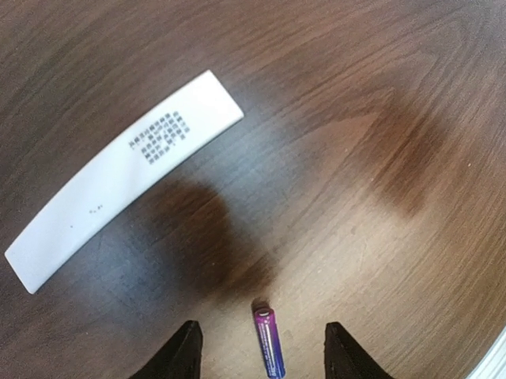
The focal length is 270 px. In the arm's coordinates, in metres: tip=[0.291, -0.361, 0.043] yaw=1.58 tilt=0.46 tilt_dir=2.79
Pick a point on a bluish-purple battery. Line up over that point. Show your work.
Bluish-purple battery: pixel (264, 315)
Where the gripper would land: (250, 301)
Error right in the picture ≈ 0.006 m
Error up in the picture ≈ -0.005 m
Picture right, in the arm's axes = (cos(yaw), sin(yaw)) = (cos(1.58), sin(1.58)) = (-0.009, 1.000)
Picture up, in the arm's axes = (-sin(yaw), cos(yaw)) = (-1.000, -0.009)
Move = error right × picture right + error up × picture up = 0.006 × (-0.009, 1.000) + (-0.005) × (-1.000, -0.009) = (0.005, 0.006) m
Target = tip + move = (0.291, -0.361) + (0.005, 0.006) = (0.296, -0.355) m
Distance to move = √(0.005² + 0.006²) = 0.008 m
Lined up before the move (within 0.02 m)? 0.008 < 0.02, so yes
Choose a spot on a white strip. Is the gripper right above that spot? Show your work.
White strip: pixel (201, 110)
Where the gripper would land: (250, 301)
Error right in the picture ≈ -0.024 m
Error up in the picture ≈ 0.093 m
Picture right, in the arm's axes = (cos(yaw), sin(yaw)) = (cos(1.58), sin(1.58)) = (-0.009, 1.000)
Picture up, in the arm's axes = (-sin(yaw), cos(yaw)) = (-1.000, -0.009)
Move = error right × picture right + error up × picture up = -0.024 × (-0.009, 1.000) + 0.093 × (-1.000, -0.009) = (-0.093, -0.025) m
Target = tip + move = (0.291, -0.361) + (-0.093, -0.025) = (0.198, -0.386) m
Distance to move = √((-0.093)² + (-0.025)²) = 0.096 m
Lined up (within 0.02 m)? 0.096 ≥ 0.02, so no
